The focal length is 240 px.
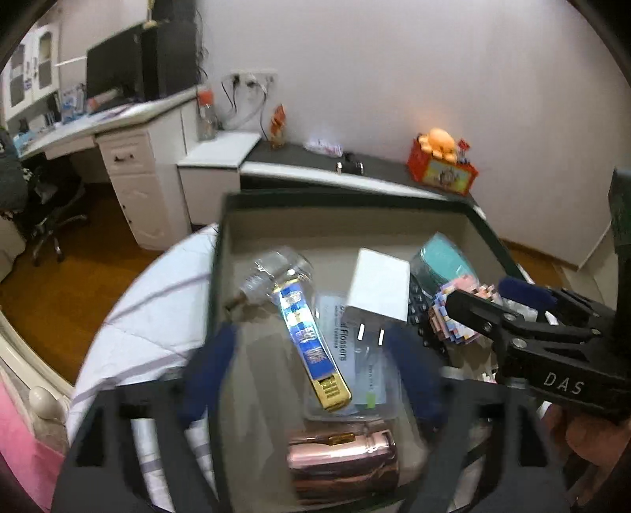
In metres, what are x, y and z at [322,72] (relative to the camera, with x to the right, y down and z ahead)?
(0.060, -0.887, 0.898)

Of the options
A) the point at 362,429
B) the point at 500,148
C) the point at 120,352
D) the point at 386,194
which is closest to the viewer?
the point at 362,429

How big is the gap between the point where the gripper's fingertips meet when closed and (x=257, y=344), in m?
0.060

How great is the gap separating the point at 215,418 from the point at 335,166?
3.527ft

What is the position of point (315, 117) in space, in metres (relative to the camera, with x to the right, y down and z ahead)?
(0.028, -0.720, 1.079)

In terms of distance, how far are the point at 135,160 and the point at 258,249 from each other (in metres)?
0.886

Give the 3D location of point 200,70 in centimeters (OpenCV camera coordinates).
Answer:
(-55.2, -96.0, 85.3)

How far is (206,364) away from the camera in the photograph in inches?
3.13

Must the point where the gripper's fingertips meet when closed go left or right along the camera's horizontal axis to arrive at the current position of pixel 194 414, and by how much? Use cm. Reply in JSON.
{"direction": "left", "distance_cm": 3.7}

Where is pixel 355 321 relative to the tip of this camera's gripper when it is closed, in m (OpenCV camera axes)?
(0.028, 0.002, 0.010)

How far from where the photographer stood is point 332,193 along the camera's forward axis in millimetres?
216

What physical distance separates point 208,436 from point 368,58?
1292 millimetres

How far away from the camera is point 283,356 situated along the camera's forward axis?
16.5 cm

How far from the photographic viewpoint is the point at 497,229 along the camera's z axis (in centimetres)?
142.3

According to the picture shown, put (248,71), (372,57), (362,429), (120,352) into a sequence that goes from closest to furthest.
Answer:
(362,429)
(120,352)
(372,57)
(248,71)

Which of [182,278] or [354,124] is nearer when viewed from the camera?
[182,278]

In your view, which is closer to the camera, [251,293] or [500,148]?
[251,293]

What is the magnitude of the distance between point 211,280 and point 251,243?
0.092 meters

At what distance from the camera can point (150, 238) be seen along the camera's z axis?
3.425 ft

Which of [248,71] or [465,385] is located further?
[248,71]

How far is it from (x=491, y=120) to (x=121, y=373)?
1.636m

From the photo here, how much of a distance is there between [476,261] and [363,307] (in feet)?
0.661

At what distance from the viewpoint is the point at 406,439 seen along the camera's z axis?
0.127 m

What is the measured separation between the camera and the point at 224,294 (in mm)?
170

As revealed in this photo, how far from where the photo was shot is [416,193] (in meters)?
0.977

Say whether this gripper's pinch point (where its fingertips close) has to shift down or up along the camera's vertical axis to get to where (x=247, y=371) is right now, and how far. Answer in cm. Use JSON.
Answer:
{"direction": "down", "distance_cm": 4.3}

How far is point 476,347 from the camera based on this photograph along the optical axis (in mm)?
179
